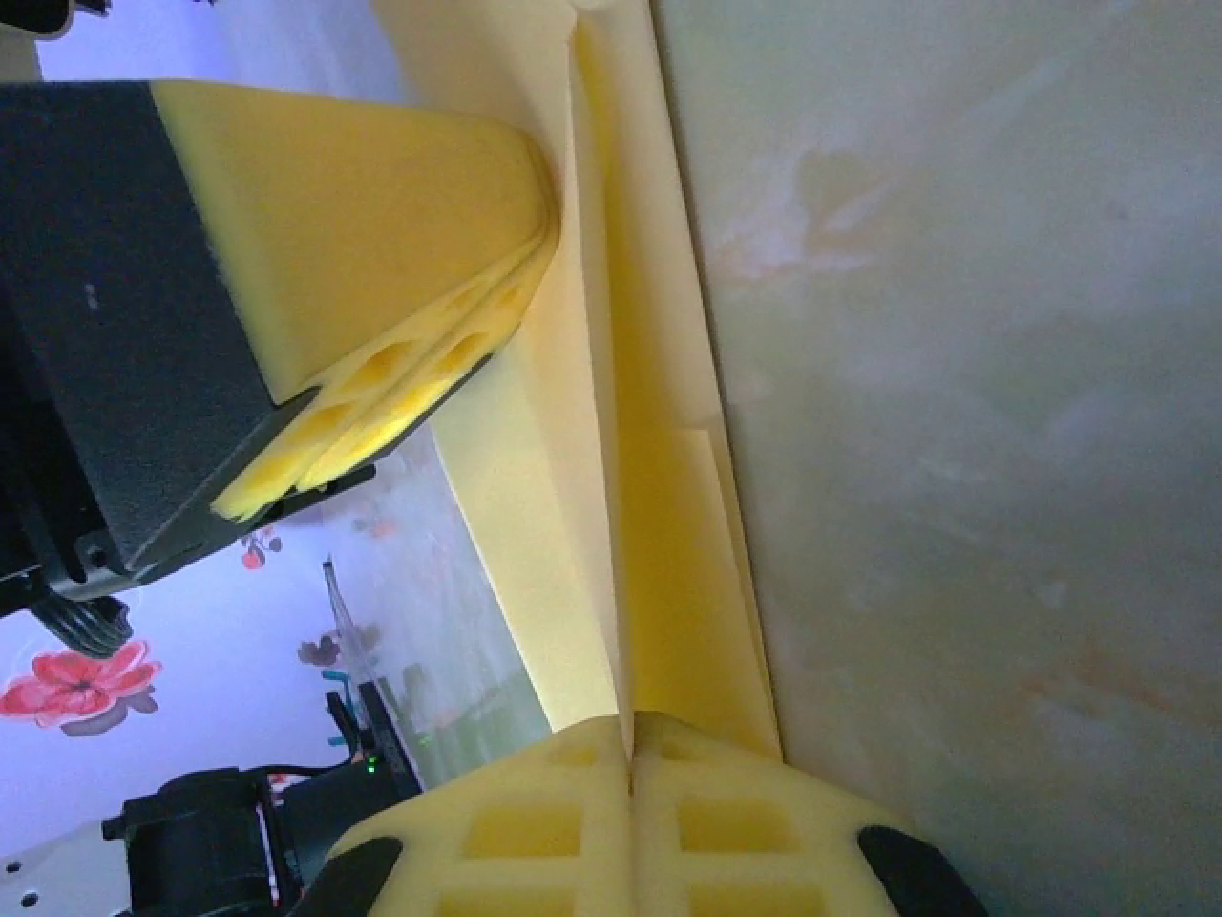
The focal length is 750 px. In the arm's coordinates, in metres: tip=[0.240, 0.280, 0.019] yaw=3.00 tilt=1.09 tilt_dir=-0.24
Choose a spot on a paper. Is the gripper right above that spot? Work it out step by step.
Paper: pixel (642, 440)
Going straight down, the gripper lands at: (695, 725)
Error right in the image ≈ -0.004 m
Error up in the image ≈ 0.039 m
Image right, in the arm's axes = (cos(yaw), sin(yaw)) = (cos(3.00), sin(3.00)) = (-0.990, 0.141)
Image up, in the arm's axes = (-sin(yaw), cos(yaw)) = (-0.141, -0.990)
Move = error right · image right + error up · image up = -0.004 · (-0.990, 0.141) + 0.039 · (-0.141, -0.990) = (-0.002, -0.039) m
Goal = tip + move = (0.240, 0.280) + (-0.002, -0.039) = (0.238, 0.241) m
Length of the move = √((-0.002)² + (-0.039)²) = 0.039 m
Lined up (within 0.02 m)? 0.039 ≥ 0.02, so no
